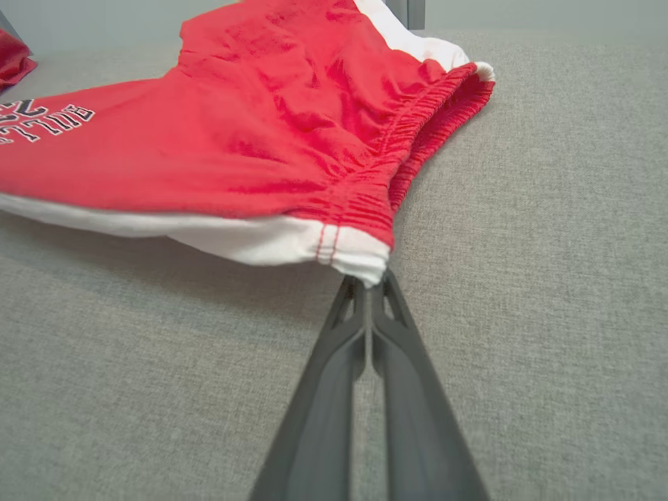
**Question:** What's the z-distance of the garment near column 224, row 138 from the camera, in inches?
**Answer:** It's roughly 7.6 in from the lens.

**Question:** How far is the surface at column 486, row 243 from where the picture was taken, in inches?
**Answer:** I'd estimate 6.1 in.

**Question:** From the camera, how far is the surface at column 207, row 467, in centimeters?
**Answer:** About 12.9 cm.

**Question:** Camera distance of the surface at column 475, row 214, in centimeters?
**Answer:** I'd say 16.4 cm.

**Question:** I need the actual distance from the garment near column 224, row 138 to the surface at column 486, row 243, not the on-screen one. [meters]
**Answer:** Straight line: 0.148 m.

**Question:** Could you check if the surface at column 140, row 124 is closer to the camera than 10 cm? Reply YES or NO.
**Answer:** NO

